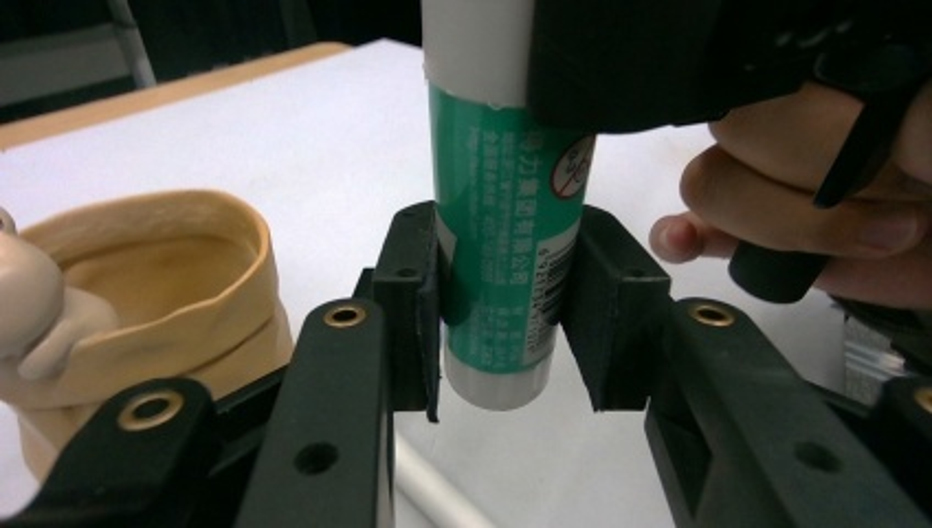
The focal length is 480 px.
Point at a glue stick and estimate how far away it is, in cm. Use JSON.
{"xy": [508, 161], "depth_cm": 7.4}
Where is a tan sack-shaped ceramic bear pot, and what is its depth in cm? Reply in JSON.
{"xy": [165, 251], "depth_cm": 17.0}
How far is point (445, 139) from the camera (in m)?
0.077
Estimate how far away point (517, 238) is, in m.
0.083
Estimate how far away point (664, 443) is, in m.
0.076
